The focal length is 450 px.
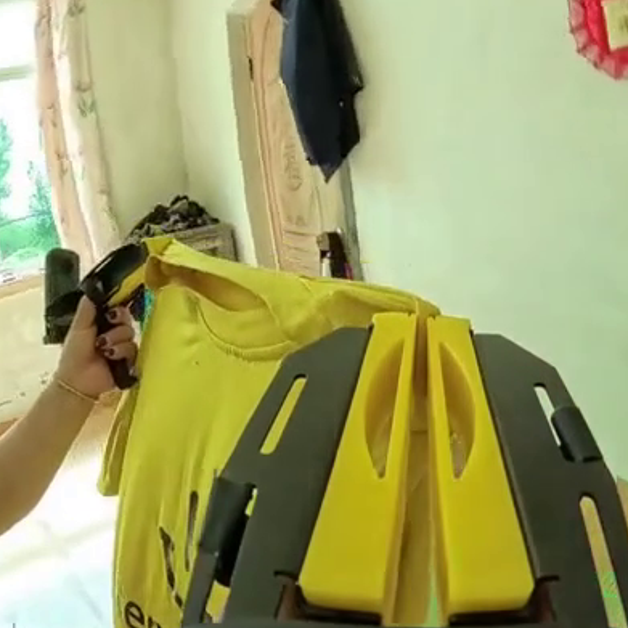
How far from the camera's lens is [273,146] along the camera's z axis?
7.929 feet

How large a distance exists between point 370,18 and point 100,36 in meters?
2.919

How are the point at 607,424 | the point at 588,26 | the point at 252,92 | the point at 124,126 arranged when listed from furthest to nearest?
the point at 124,126
the point at 252,92
the point at 607,424
the point at 588,26

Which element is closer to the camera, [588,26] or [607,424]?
[588,26]

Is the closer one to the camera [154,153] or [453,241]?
[453,241]

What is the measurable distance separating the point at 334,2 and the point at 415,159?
29.42 inches

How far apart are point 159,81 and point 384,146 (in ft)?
9.445

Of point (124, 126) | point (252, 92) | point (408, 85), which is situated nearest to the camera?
point (408, 85)

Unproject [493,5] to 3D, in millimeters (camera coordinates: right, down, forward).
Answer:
(431, -825, 962)

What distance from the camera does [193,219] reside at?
312.2 centimetres

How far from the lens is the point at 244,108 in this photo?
2577 millimetres

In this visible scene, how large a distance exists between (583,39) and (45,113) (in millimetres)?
3670

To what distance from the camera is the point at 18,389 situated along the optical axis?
3246 millimetres

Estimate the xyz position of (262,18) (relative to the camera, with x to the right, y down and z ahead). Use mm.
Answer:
(-359, -1637, 2246)

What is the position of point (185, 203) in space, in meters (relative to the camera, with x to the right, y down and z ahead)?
(-0.944, -0.787, 3.189)

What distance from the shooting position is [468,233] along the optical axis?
4.132ft

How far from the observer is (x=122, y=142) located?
134.12 inches

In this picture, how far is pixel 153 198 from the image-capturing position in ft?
11.777

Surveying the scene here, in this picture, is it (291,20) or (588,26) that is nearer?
(588,26)

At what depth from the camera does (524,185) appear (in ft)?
3.428

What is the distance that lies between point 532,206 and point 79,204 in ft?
11.040

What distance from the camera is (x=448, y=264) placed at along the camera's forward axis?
136.9 cm

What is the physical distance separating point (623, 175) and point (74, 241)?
357.9cm
